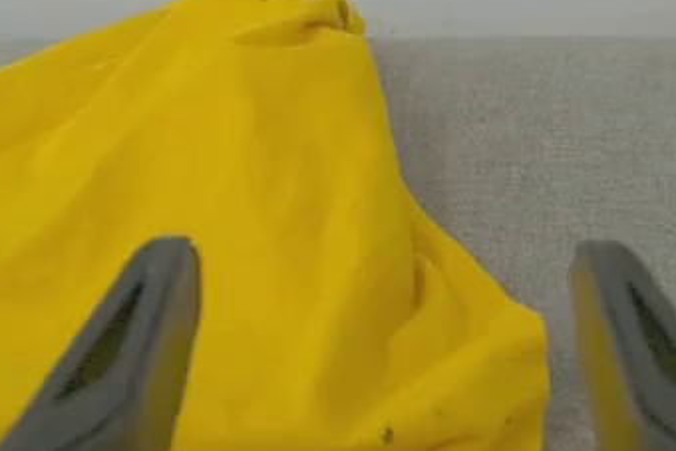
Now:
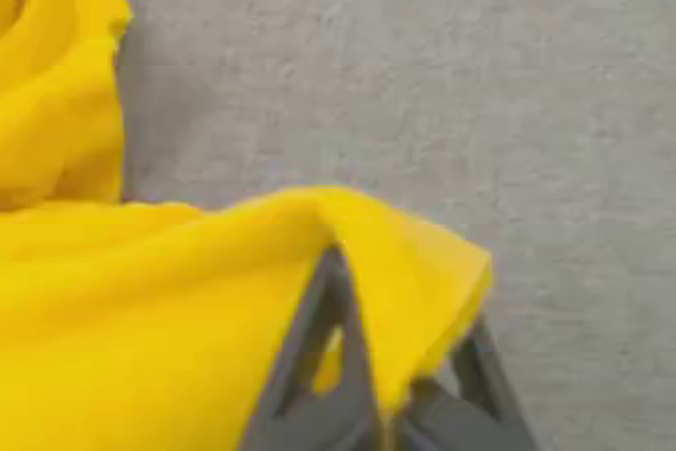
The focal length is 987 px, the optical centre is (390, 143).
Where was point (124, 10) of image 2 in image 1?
[506, 298]
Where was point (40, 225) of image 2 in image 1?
out of view
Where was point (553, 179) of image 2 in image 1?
out of view
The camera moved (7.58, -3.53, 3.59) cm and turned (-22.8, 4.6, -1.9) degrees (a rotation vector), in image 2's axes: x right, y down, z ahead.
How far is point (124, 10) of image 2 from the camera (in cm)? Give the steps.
Match in image 1: (506, 298)
Lens distortion: small
With the camera's turn undone = (506, 298) rotated by (22.8, -4.6, 1.9) degrees = (428, -98)
Shift in x = 428 - 124 = 304 px
Pixels from centre = 428 - 390 = 38 px
Depth = (focal length * move right - pixels from centre * move ahead) / shift = (987 * 7.58 - 38 * 3.59) / 304 = (7481.46 - 136.42) / 304 = 7345.04 / 304 = 24.2 cm
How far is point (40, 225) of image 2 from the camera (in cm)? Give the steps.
Match in image 1: out of view, so can't triangulate
Estimated depth: about 18.9 cm
